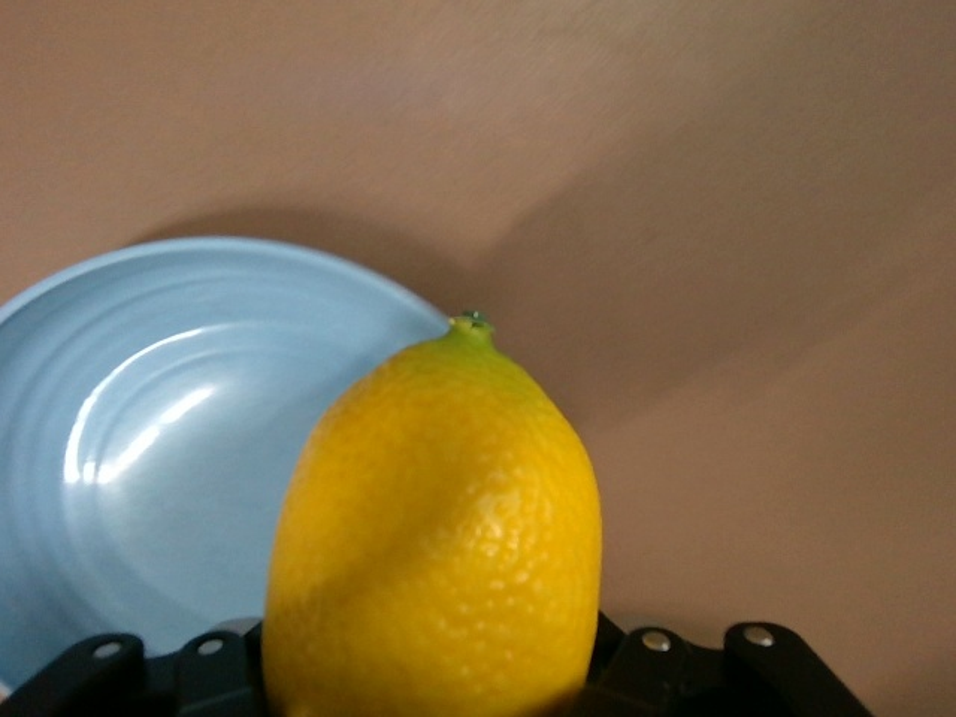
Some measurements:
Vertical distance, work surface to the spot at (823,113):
0 centimeters
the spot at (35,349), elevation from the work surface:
2 centimeters
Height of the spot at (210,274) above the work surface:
2 centimeters
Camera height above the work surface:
19 centimeters
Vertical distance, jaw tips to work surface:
5 centimeters
